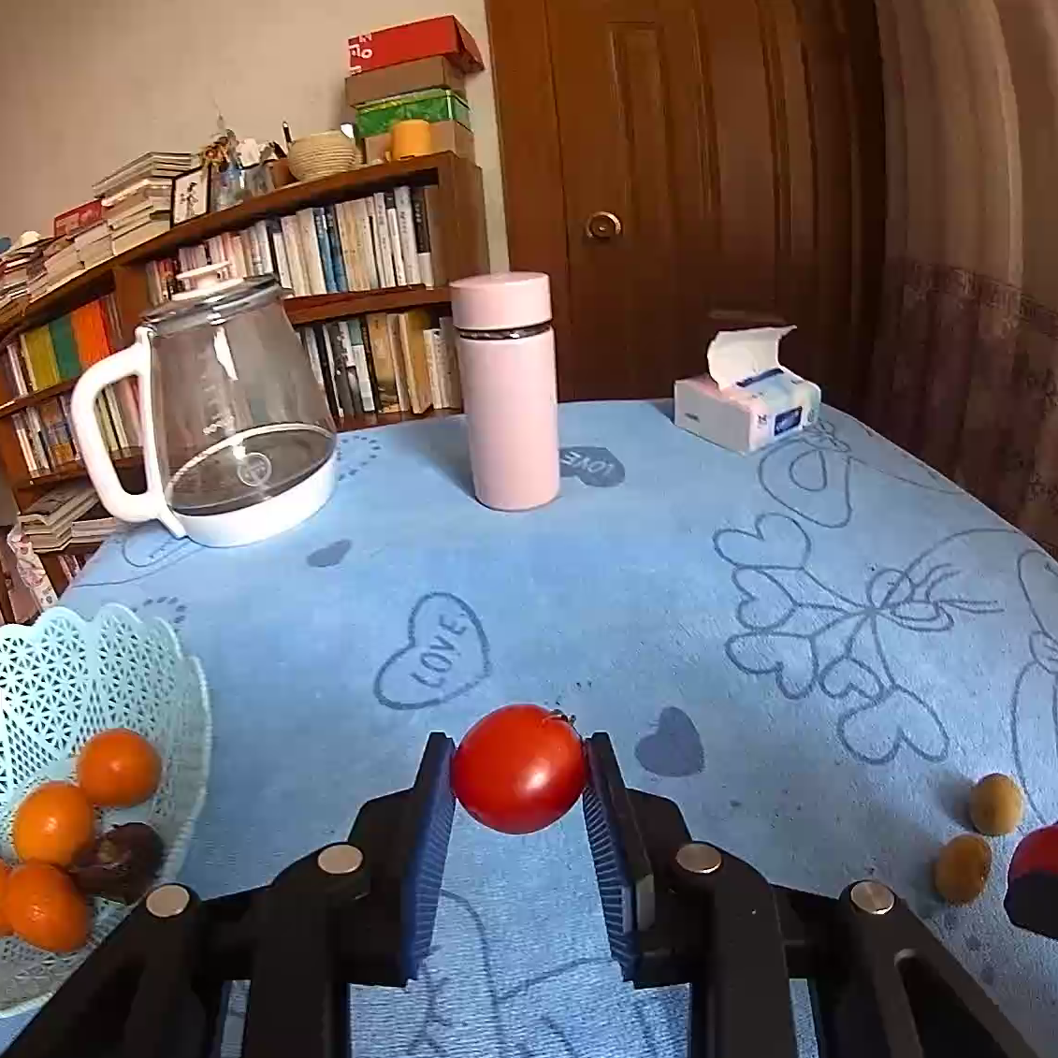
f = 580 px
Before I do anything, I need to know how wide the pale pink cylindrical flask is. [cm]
6.2 centimeters.
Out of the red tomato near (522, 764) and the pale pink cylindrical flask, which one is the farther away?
The pale pink cylindrical flask.
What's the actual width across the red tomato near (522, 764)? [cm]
2.7 centimeters.
